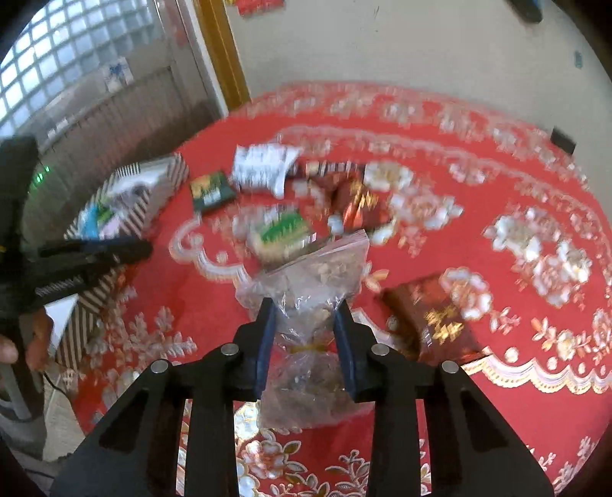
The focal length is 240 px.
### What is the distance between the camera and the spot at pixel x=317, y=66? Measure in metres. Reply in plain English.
The spot at pixel x=317, y=66 is at a depth of 0.520 m.

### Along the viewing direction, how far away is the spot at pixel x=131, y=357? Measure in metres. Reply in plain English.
The distance between the lens and the spot at pixel x=131, y=357 is 0.154 m.

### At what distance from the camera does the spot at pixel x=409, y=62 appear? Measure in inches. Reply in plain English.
From where the picture was taken, the spot at pixel x=409, y=62 is about 15.6 in away.

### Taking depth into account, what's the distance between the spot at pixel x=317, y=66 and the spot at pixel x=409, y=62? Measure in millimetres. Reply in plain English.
Going straight from the spot at pixel x=317, y=66 to the spot at pixel x=409, y=62 covers 259 mm.

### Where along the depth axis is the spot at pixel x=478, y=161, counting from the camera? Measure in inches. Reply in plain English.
The spot at pixel x=478, y=161 sits 9.2 in from the camera.

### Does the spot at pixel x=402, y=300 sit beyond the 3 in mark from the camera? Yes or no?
Yes

